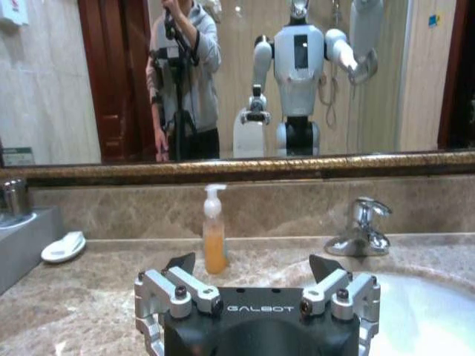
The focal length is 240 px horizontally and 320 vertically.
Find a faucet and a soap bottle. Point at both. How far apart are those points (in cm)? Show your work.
Faucet: at (360, 241), depth: about 51.2 cm
Soap bottle: at (213, 225), depth: about 49.7 cm
Gap across the image: about 31.0 cm
Depth gap = 51.2 - 49.7 = 1.5 cm
Distance = sqrt(gap across the image^2 + depth gap^2) = sqrt(31.0^2 + 1.5^2) = 31.0 cm
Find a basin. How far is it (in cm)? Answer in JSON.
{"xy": [426, 317], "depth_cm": 38.6}
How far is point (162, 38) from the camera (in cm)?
128.8
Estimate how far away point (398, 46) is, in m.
1.979
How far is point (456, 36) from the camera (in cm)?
144.0
